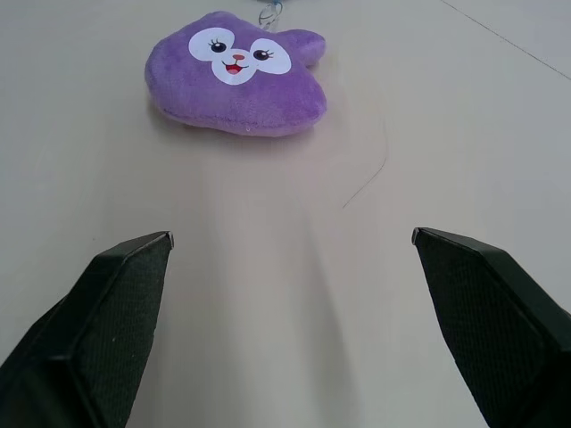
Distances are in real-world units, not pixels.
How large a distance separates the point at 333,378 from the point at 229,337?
0.049 m

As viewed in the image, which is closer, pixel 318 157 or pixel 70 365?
pixel 70 365

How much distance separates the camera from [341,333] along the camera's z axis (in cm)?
16.4

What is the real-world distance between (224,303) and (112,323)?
10.3 centimetres

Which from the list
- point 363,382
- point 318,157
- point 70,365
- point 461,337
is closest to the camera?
point 70,365

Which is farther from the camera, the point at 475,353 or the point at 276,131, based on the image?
the point at 276,131

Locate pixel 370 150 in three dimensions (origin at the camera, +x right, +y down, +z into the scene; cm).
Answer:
(5.9, -4.0, 22.4)

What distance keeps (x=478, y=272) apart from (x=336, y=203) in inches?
5.19

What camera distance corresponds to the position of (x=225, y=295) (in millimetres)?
168

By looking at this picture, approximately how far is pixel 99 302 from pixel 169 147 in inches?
6.53

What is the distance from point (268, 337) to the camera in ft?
0.525

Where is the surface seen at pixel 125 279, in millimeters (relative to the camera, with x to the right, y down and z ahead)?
(-31, 14, 71)

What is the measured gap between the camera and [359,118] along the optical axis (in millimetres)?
237

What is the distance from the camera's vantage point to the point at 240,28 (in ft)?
0.663

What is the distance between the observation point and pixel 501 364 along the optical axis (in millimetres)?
64

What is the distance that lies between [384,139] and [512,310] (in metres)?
0.183

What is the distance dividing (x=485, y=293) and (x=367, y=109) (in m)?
0.194

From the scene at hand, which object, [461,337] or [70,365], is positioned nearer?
[70,365]

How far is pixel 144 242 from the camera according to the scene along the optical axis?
0.286 ft

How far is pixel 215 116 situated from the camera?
191 millimetres

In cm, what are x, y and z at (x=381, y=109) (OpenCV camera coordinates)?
(7.1, -7.2, 24.3)

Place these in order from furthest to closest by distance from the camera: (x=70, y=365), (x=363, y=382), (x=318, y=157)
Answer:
(x=318, y=157) → (x=363, y=382) → (x=70, y=365)

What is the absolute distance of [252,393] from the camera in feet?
0.484
